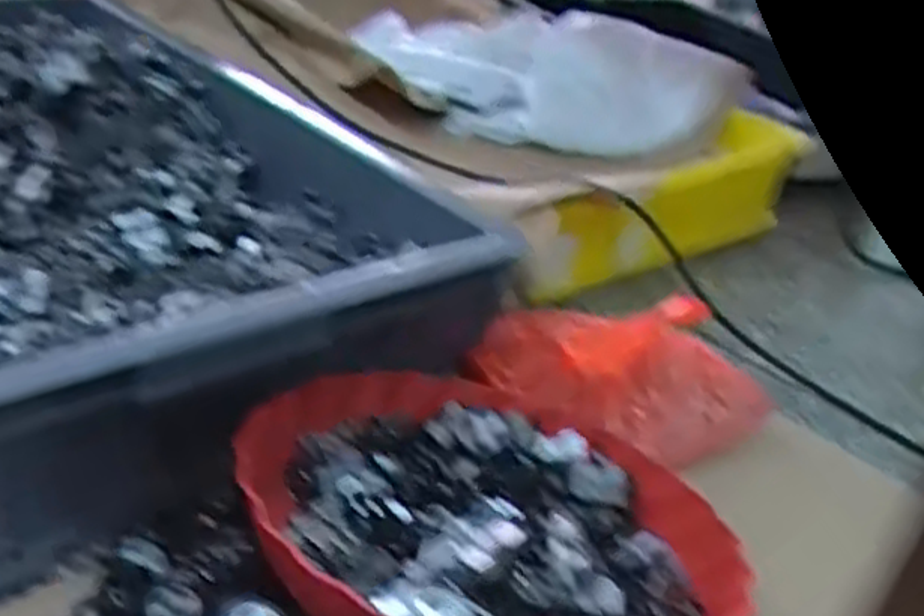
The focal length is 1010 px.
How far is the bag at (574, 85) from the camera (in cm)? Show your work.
Endpoints: (350, 30), (747, 87)
Real size: about 40.0 cm
Size in pixels = sqrt((747 - 350)^2 + (87 - 30)^2) = 401 px
Distance = focal length * real size / size in pixels = 1010 * 40.0 / 401 = 100.7 cm
